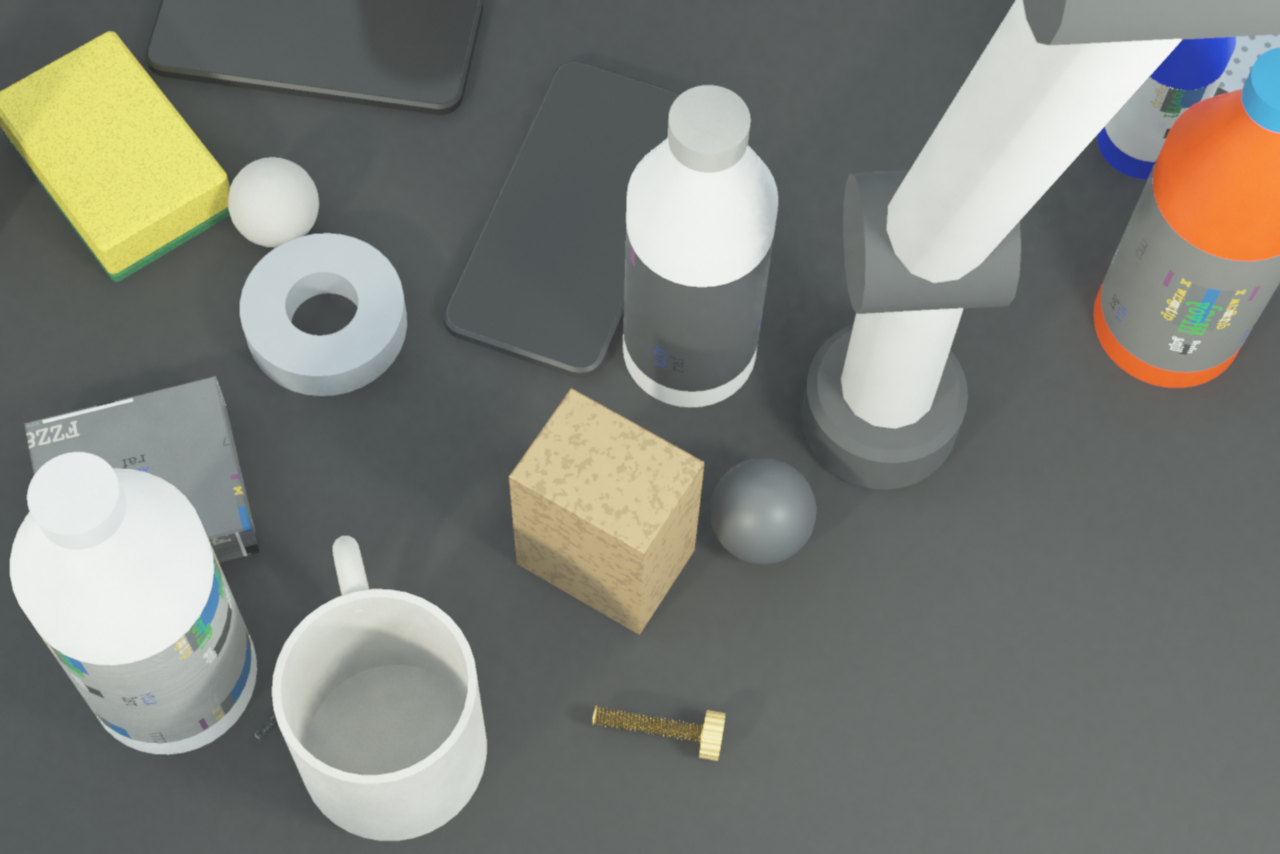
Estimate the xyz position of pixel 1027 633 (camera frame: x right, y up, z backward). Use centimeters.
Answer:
(16.2, -8.6, -87.6)

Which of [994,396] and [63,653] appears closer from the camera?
[63,653]

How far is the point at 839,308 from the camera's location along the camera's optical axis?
941 millimetres

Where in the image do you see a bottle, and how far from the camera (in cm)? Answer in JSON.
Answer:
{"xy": [133, 604], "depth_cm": 72.5}

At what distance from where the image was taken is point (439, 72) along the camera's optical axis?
98.2cm

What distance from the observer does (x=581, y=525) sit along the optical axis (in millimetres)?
803

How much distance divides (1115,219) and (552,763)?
363 mm

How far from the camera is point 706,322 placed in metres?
0.85

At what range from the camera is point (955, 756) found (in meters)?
0.85

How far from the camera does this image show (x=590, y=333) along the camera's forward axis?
924 millimetres

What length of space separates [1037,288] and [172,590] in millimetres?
422

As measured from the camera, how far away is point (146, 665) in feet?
2.48

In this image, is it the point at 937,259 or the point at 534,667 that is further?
the point at 534,667

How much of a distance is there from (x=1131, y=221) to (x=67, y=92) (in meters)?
0.47

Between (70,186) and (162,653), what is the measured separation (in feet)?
0.88

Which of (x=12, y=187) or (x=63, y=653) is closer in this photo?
(x=63, y=653)

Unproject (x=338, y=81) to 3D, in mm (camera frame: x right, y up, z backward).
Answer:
(-141, 161, -979)

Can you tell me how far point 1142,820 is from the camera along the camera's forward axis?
0.84 meters
